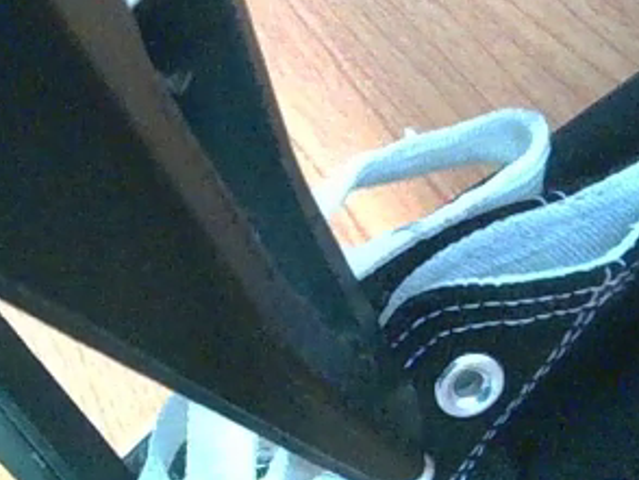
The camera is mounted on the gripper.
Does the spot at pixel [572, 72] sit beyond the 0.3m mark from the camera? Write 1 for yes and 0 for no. 0
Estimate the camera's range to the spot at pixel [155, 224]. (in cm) 6.0cm
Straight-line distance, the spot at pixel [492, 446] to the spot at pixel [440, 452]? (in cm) 0.8cm
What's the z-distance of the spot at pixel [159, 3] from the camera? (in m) 0.096m
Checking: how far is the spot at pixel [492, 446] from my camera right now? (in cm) 12.6cm
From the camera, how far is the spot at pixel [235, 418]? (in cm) 7.9cm
